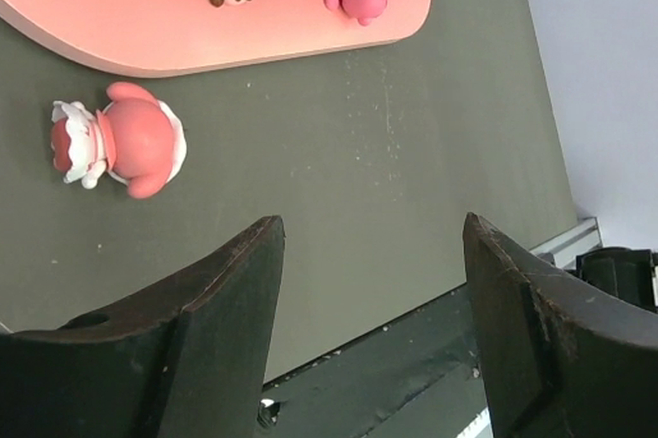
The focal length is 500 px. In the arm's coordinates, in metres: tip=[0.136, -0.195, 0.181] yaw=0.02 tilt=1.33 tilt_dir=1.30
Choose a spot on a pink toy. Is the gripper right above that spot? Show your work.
Pink toy: at (133, 139)
Where the gripper would land: (126, 269)
Error right in the image ≈ -0.020 m
Error up in the image ≈ 0.057 m
Image right, in the arm's axes = (cos(yaw), sin(yaw)) = (cos(0.02), sin(0.02)) = (1.000, 0.020)
Image up, in the arm's axes = (-sin(yaw), cos(yaw)) = (-0.020, 1.000)
Move = error right × image right + error up × image up = -0.020 × (1.000, 0.020) + 0.057 × (-0.020, 1.000) = (-0.021, 0.057) m
Goal = tip + move = (0.136, -0.195) + (-0.021, 0.057) = (0.115, -0.138) m
Distance to move = √((-0.021)² + 0.057²) = 0.061 m
Lined up (within 0.02 m)? 0.061 ≥ 0.02, so no
